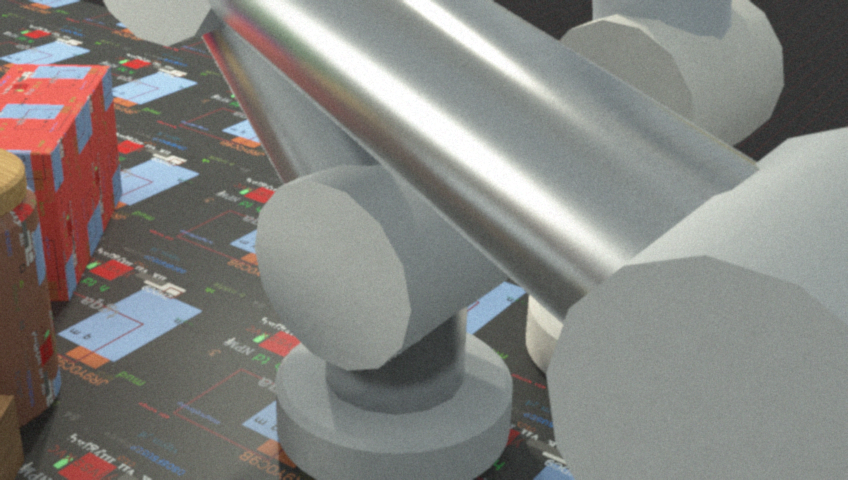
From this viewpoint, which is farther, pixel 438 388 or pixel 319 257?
pixel 438 388

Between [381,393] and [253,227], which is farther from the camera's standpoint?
[253,227]

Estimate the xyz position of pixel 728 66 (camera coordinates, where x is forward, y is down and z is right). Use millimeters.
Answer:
(587, -88, 155)

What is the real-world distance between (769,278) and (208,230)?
2.049 feet

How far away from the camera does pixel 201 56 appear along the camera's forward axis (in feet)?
3.850

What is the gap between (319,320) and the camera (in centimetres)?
55.4

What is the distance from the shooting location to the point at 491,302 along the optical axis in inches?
29.62

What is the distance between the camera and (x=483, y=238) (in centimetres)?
36.9

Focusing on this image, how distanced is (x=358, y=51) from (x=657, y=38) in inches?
8.09

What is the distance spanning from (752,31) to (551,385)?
0.375m

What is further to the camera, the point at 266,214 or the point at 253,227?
the point at 253,227

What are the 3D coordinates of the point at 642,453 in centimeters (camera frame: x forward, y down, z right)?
(28.9, 5.3, 5.5)

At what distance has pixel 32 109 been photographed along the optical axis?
2.466 feet

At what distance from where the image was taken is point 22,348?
0.596 metres

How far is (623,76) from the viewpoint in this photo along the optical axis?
1.902ft

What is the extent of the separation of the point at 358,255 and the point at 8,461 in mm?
210

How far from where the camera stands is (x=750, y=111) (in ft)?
2.012

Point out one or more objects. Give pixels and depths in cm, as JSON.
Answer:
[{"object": "box", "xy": [64, 159], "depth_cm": 71.9}]
